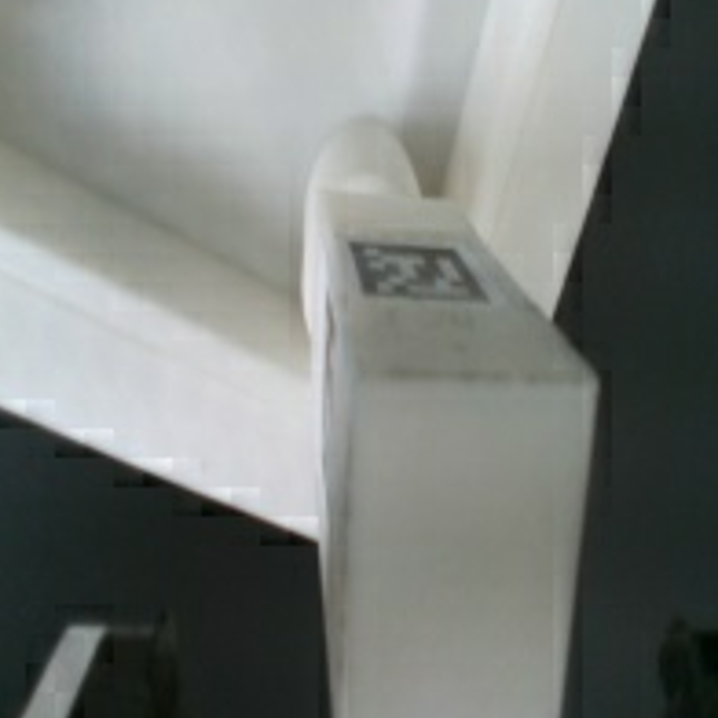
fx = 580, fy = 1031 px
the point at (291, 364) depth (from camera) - 14.5 cm
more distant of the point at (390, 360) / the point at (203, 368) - the point at (203, 368)
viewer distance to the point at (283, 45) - 14.6 cm
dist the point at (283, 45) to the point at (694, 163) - 11.8 cm
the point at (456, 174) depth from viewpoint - 15.1 cm
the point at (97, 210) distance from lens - 14.8 cm
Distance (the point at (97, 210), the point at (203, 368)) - 3.6 cm
